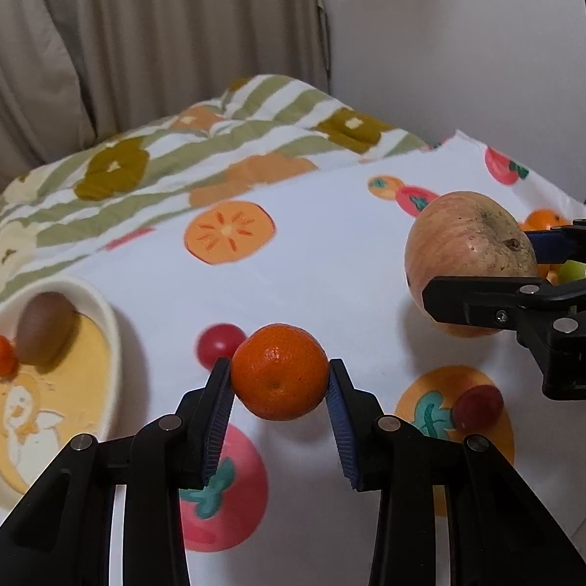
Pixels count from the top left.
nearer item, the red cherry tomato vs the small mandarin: The small mandarin
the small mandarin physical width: 0.036m
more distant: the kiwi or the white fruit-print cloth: The white fruit-print cloth
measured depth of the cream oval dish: 0.170m
